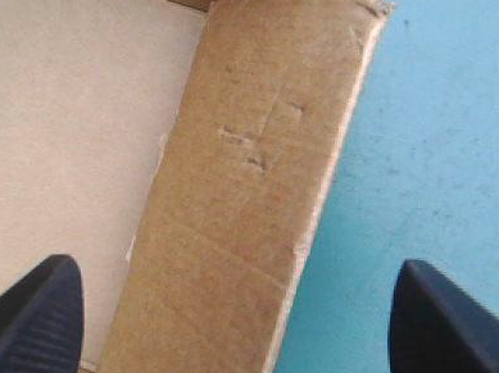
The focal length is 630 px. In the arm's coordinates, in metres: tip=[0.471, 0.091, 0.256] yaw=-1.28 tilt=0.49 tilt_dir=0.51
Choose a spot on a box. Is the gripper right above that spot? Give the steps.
Box: at (78, 59)
Where the gripper would land: (271, 250)
Error right in the picture ~ -0.096 m
Error up in the picture ~ 0.089 m
Picture right, in the arm's axes = (cos(yaw), sin(yaw)) = (cos(-1.28), sin(-1.28)) = (0.287, -0.958)
Picture up, in the arm's axes = (-sin(yaw), cos(yaw)) = (0.958, 0.287)
Move = error right * picture right + error up * picture up = -0.096 * (0.287, -0.958) + 0.089 * (0.958, 0.287) = (0.058, 0.118) m
New position = tip + move = (0.471, 0.091) + (0.058, 0.118) = (0.529, 0.209) m
Distance to move = sqrt(0.058**2 + 0.118**2) = 0.131 m
Lined up (within 0.02 m)? 0.131 >= 0.02, so no
